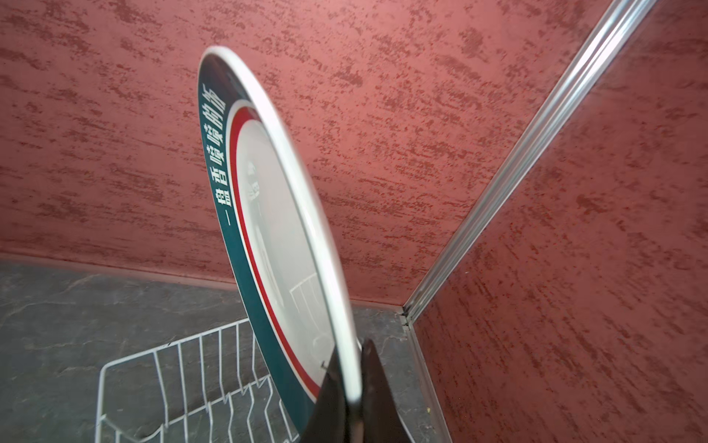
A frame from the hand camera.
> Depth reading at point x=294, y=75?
35.9cm
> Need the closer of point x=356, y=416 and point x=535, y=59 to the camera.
point x=356, y=416
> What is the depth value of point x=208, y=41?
32.5cm
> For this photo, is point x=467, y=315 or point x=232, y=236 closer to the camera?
point x=232, y=236
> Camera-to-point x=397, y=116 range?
41.6cm
